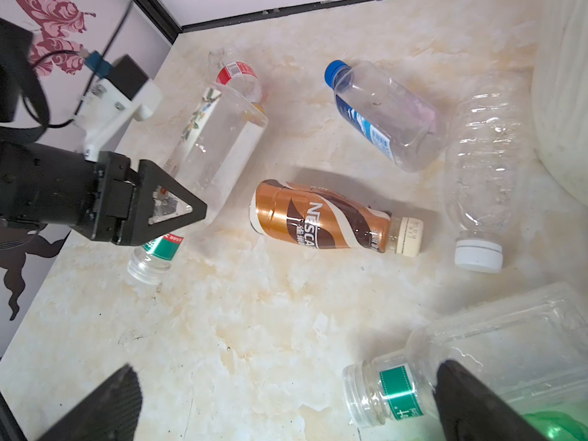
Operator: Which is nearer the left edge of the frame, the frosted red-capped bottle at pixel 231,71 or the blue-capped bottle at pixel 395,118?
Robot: The frosted red-capped bottle.
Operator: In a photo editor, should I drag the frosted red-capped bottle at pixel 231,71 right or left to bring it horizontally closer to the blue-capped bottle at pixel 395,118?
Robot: Right.
